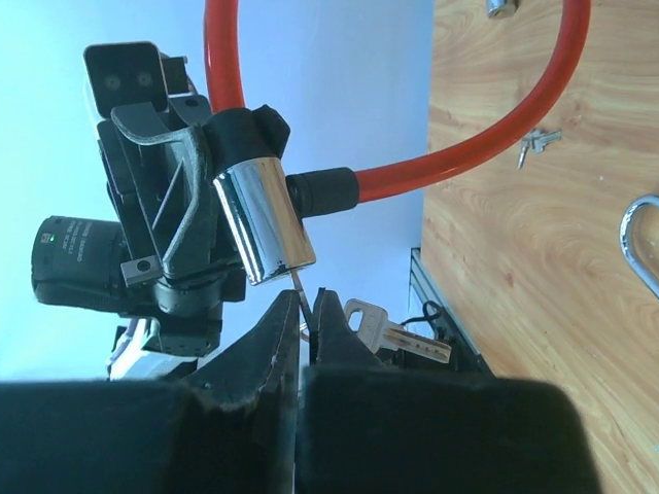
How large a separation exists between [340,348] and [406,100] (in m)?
0.722

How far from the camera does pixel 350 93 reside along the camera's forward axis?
743 mm

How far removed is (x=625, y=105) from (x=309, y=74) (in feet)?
1.802

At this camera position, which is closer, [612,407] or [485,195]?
[612,407]

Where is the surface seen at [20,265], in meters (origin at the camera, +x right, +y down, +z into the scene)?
(-0.566, 0.033, 0.790)

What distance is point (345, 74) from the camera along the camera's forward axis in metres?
0.733

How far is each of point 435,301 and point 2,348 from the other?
32.49 inches

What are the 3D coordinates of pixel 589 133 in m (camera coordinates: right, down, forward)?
(0.178, -0.078, 0.303)

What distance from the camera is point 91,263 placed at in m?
0.273

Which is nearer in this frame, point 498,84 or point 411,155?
point 498,84

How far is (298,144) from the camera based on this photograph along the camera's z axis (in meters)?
0.771

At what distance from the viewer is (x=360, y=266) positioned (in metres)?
0.863

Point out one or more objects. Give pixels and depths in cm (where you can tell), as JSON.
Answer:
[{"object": "key", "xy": [298, 285]}, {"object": "tilted chrome lock cylinder", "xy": [264, 221], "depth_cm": 14.4}]

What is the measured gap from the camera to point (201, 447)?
0.044 metres

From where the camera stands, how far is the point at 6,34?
2.199 ft

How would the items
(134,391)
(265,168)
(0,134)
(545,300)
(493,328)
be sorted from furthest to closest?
(0,134) > (493,328) > (545,300) > (265,168) > (134,391)

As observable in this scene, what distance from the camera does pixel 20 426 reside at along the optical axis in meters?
0.031

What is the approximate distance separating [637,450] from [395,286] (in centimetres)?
62.0
